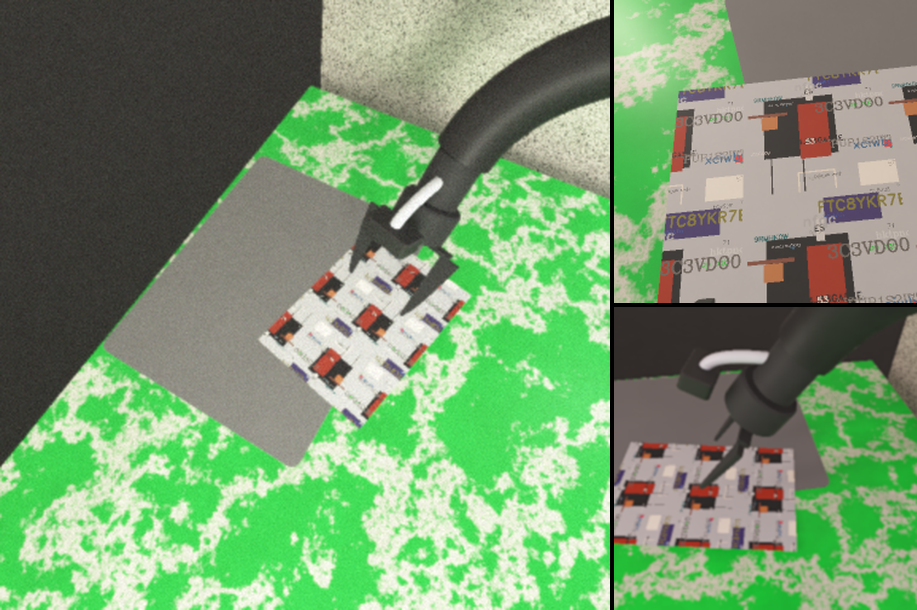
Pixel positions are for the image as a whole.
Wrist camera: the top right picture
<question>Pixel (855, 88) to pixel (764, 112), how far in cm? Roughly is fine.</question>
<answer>7cm</answer>
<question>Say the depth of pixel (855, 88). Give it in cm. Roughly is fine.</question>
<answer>23cm</answer>
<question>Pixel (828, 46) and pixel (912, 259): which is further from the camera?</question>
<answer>pixel (828, 46)</answer>
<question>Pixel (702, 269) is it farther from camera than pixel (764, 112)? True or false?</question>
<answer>false</answer>
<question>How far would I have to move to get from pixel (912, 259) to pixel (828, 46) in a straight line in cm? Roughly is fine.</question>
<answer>18cm</answer>
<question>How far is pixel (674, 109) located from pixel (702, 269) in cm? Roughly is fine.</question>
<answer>13cm</answer>
